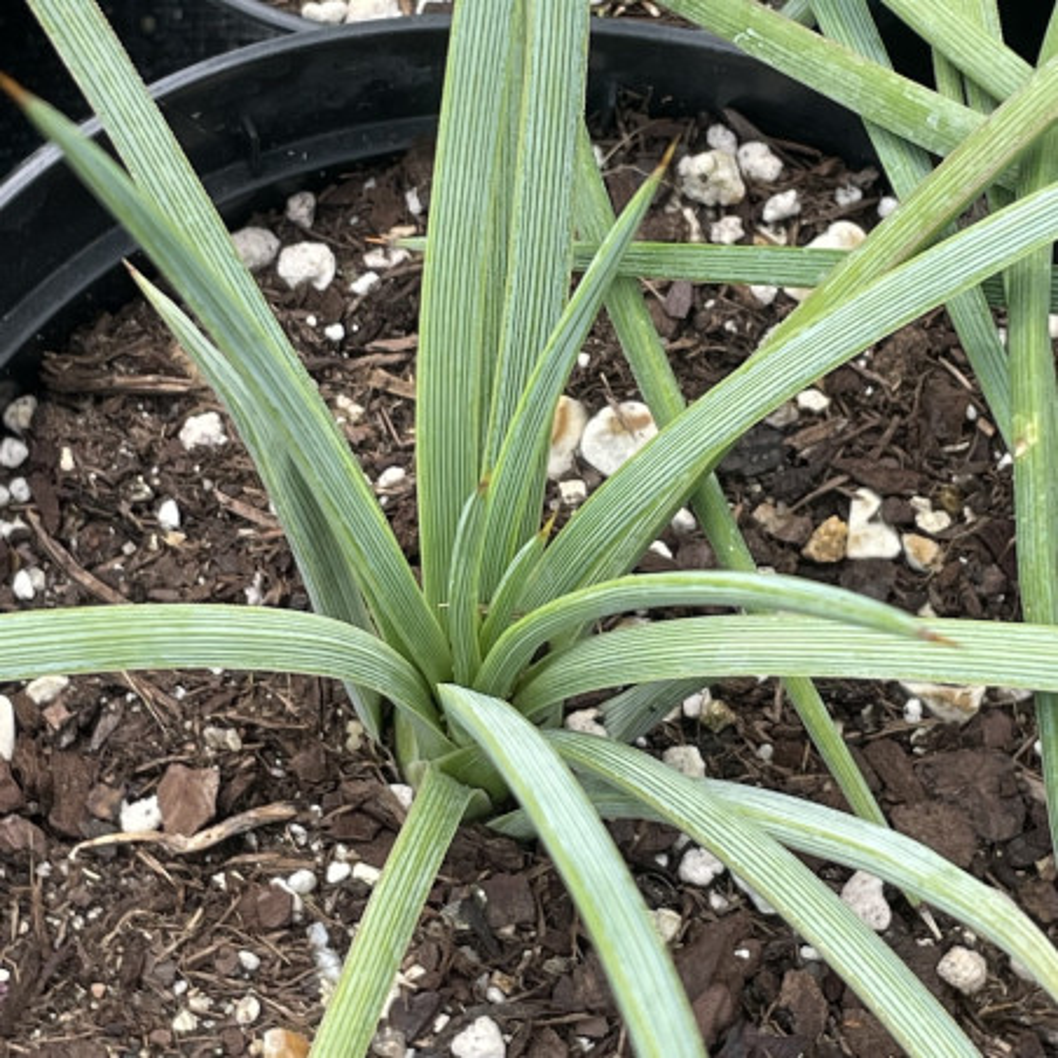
- Which has more distance from the camera: the green leaf at (682, 595) or the pebble at (949, 701)?
(A) the pebble
(B) the green leaf
- A
- Longest side of the pebble at (949, 701) — how long?
- 1.7 cm
